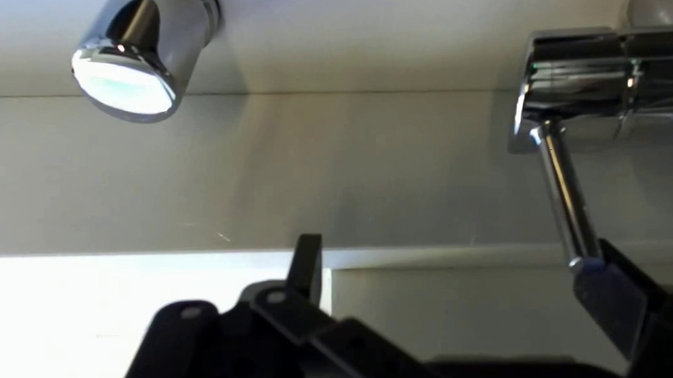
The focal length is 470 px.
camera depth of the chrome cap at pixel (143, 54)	18.8 cm
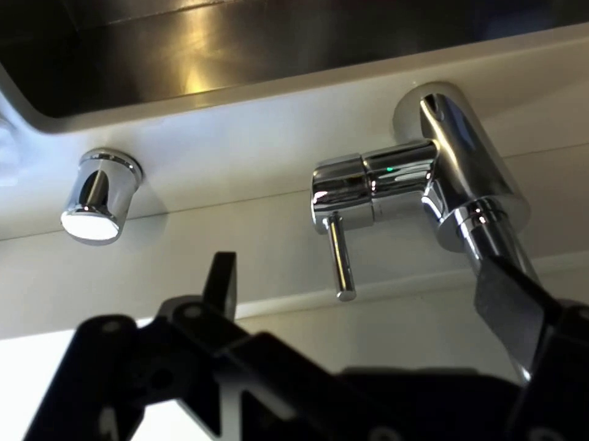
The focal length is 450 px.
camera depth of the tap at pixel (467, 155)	28.2 cm
